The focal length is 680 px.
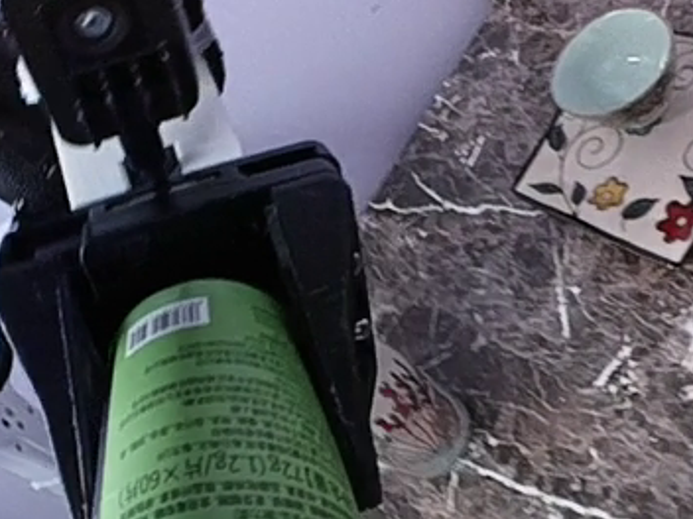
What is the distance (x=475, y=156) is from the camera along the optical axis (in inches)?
28.30

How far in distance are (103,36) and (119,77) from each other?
11 mm

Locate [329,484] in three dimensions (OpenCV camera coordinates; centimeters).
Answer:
(-0.2, 3.5, 10.2)

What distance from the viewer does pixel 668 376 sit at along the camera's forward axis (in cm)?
43.1

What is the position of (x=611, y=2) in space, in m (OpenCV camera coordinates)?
(0.290, -0.279, 0.663)

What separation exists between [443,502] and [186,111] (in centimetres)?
45.0

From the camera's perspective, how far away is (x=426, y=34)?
0.861 meters

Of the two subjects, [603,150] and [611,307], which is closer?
[611,307]

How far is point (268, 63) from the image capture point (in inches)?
30.63

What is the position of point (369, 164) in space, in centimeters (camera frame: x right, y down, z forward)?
(3.0, -12.3, 86.9)

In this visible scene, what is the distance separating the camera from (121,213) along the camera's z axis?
0.171 metres

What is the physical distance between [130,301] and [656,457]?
377 mm

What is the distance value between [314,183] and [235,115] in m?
0.638

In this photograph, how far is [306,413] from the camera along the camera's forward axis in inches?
4.64

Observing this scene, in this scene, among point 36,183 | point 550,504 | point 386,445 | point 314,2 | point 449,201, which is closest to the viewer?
point 36,183

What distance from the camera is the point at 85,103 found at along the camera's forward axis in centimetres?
13.9

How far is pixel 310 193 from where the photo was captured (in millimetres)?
166

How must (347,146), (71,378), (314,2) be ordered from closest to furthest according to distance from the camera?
1. (71,378)
2. (314,2)
3. (347,146)

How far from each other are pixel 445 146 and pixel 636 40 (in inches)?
11.06

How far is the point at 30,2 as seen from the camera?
11.8 cm

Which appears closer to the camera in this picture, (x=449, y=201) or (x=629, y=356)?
(x=629, y=356)

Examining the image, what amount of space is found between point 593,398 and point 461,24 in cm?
58.7
